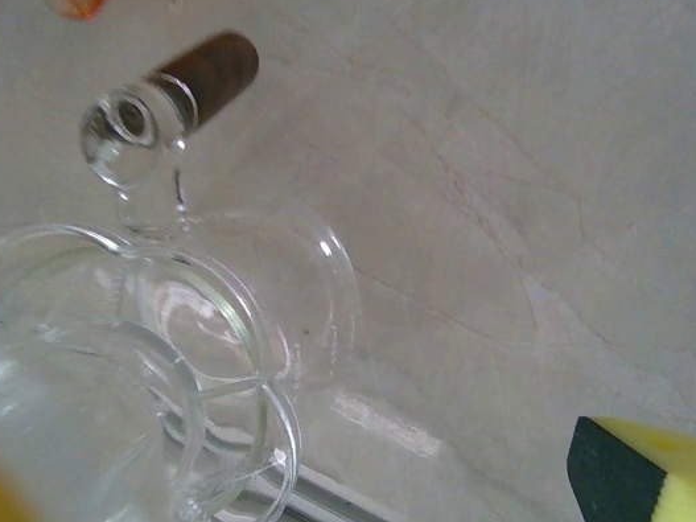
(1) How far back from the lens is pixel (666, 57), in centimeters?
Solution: Somewhere near 21.2 centimeters.
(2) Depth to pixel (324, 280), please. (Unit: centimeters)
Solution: Approximately 23.0 centimeters.
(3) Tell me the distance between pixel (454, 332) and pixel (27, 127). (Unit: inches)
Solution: 8.5 inches
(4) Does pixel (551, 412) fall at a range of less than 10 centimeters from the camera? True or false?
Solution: false
